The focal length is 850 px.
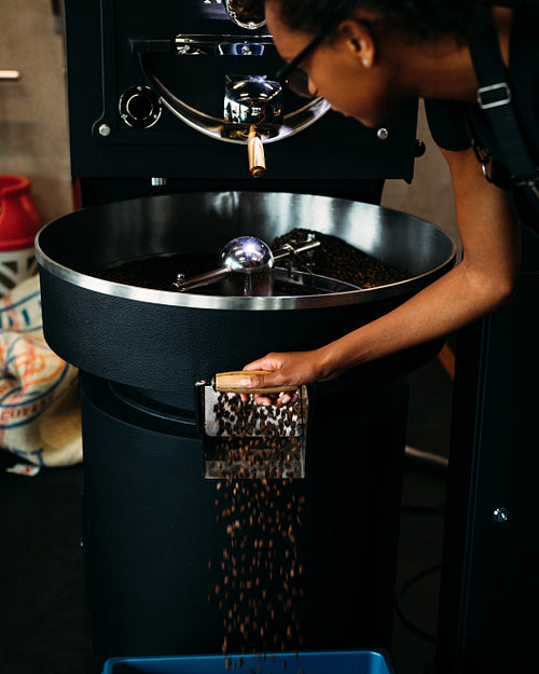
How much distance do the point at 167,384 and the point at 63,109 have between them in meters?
2.24

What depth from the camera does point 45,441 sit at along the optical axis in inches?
94.8

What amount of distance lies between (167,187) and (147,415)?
519mm

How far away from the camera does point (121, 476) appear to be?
130cm

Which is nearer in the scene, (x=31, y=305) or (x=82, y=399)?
(x=82, y=399)

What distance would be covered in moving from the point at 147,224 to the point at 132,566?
0.62m

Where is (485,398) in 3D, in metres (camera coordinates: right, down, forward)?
(0.35, 0.10, 1.36)

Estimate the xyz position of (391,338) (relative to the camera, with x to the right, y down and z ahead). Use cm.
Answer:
(17, 0, 118)

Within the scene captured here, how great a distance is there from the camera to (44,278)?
1.28 m

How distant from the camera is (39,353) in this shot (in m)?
2.41

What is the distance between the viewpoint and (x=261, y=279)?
1384 mm

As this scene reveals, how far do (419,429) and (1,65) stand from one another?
1952mm

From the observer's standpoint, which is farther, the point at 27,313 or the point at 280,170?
the point at 27,313

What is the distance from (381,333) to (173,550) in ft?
1.52

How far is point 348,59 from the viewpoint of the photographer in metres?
0.86

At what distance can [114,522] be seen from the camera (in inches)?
53.0

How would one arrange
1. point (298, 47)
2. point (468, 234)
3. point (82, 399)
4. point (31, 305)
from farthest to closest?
point (31, 305)
point (82, 399)
point (468, 234)
point (298, 47)

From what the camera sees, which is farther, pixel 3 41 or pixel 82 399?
pixel 3 41

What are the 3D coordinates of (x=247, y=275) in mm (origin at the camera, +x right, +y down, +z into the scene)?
(-36, -100, 1376)

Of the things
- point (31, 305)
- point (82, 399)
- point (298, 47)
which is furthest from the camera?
point (31, 305)

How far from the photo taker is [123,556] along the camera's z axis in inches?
53.3

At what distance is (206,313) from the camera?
1126mm

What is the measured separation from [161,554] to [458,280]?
0.61m
